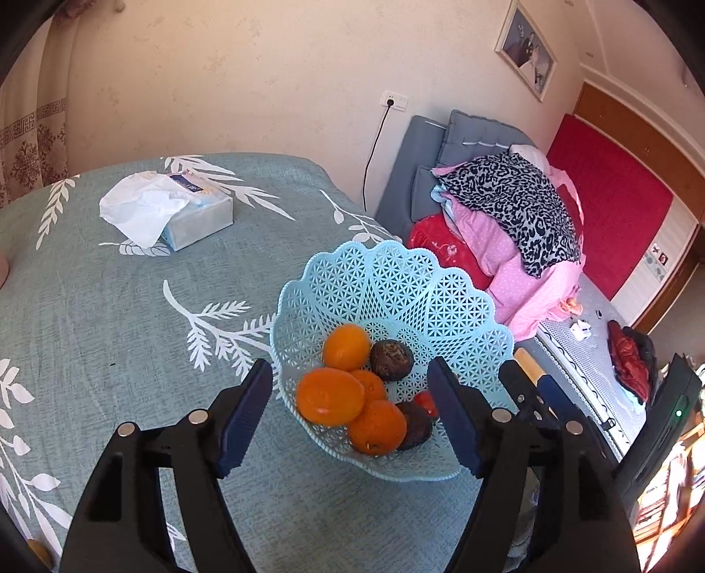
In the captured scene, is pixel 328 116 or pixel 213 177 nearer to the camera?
pixel 213 177

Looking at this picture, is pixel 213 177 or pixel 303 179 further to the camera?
pixel 303 179

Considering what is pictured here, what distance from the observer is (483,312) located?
254 mm

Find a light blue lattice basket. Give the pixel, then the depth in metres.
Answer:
(422, 287), 0.282 metres

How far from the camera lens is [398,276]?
0.280 meters

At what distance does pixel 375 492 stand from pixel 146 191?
1.197 feet

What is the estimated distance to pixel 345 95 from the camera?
1037mm

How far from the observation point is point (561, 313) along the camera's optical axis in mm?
1109

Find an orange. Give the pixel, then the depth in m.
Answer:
[329,395], 0.146 m

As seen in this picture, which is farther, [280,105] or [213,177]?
[280,105]

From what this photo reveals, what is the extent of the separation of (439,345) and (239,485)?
0.225 metres

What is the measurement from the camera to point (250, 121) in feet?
3.006

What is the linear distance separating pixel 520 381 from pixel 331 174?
138.4 centimetres

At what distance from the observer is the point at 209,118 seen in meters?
0.808

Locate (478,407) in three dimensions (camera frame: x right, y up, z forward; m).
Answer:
(0.043, -0.039, 0.078)

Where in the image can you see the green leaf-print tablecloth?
(110, 308)

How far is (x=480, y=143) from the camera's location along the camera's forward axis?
1.339 m

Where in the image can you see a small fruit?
(37, 548)

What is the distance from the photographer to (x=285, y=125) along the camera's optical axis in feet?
3.328

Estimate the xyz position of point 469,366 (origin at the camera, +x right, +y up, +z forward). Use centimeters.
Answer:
(11.9, -7.4, 24.3)

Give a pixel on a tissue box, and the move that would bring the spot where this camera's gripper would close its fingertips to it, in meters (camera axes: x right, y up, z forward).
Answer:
(185,216), offset (-0.176, 0.114, 0.114)

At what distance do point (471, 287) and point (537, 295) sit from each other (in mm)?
1005
